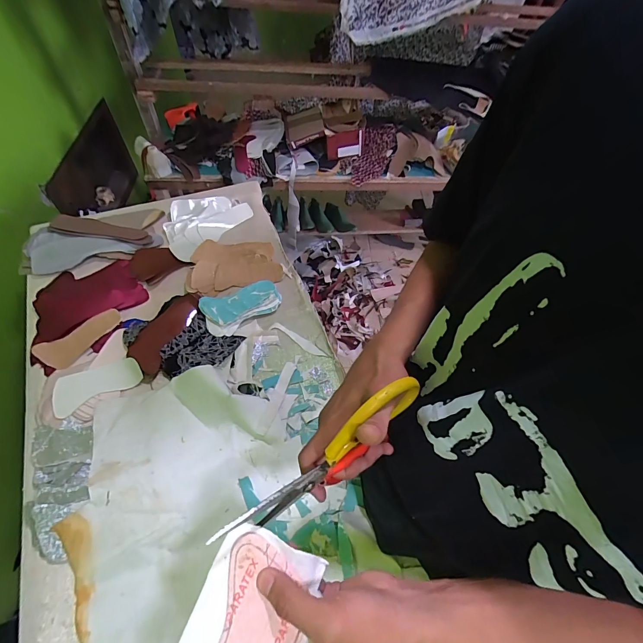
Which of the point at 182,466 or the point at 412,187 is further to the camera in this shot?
the point at 412,187

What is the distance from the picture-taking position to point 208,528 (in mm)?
544

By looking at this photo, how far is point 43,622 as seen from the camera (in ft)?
1.59

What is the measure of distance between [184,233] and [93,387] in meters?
0.43

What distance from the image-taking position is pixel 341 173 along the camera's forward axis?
4.251ft

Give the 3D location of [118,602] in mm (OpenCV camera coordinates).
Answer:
(-302, 418, 500)

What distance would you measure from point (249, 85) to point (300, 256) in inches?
34.39

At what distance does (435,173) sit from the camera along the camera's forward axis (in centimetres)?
133.1

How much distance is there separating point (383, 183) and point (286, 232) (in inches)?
22.27

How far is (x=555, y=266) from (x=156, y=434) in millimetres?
656

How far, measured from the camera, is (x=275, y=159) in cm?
121.1

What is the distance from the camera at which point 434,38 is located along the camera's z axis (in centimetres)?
117.9

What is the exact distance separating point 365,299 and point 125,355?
4.237 feet

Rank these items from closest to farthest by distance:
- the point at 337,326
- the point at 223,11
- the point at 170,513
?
the point at 170,513, the point at 223,11, the point at 337,326

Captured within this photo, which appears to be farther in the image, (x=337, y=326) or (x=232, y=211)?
(x=337, y=326)

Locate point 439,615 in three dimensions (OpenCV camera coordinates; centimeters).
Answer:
(8.2, 20.6, 23.5)

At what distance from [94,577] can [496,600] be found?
0.57 m

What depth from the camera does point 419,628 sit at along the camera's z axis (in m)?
0.22

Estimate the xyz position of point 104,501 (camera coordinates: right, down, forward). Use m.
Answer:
(-0.349, 0.290, 0.541)

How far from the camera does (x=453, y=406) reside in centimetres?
27.7

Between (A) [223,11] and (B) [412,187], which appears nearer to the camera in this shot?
(A) [223,11]

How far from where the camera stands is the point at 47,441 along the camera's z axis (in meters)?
0.60

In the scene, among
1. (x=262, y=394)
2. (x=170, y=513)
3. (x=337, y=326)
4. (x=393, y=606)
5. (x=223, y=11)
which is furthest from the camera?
(x=337, y=326)
